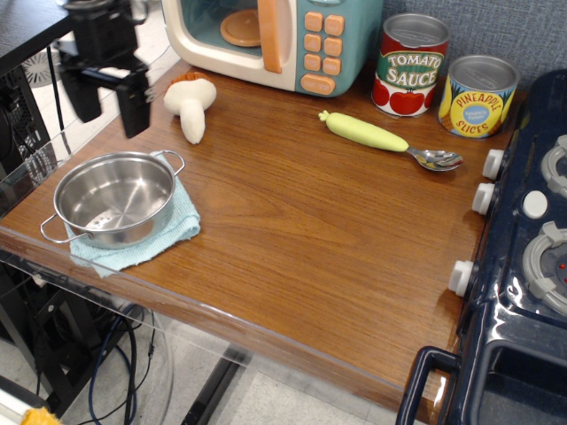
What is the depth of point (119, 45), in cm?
44.1
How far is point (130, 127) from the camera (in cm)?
45.3
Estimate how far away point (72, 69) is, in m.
0.464
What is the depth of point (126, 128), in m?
0.457
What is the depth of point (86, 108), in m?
0.486
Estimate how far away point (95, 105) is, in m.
0.494
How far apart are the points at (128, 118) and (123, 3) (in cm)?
9.0
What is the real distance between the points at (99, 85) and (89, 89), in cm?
3.1
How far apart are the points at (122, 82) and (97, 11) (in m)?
0.056
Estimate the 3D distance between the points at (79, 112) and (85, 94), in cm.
1.7
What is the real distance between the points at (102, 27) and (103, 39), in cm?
0.9
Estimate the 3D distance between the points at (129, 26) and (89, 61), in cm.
4.5
